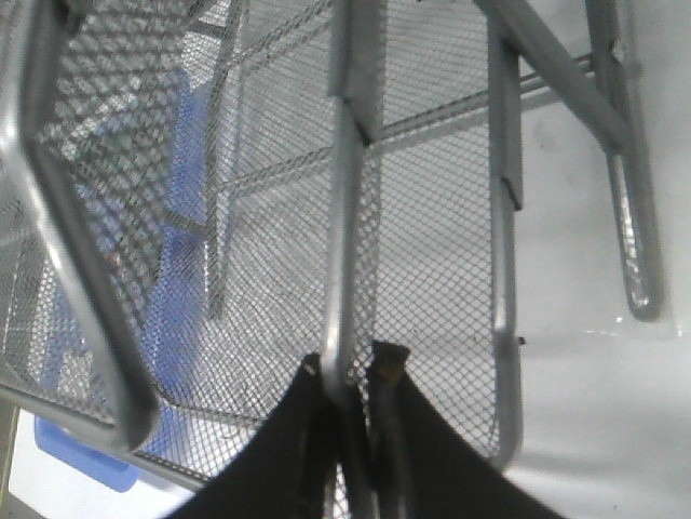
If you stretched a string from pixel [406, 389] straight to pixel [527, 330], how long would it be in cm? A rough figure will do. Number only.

14

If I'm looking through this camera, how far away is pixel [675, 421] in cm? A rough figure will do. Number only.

17

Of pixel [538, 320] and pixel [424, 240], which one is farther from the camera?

pixel [424, 240]

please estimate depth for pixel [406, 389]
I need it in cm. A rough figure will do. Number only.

9

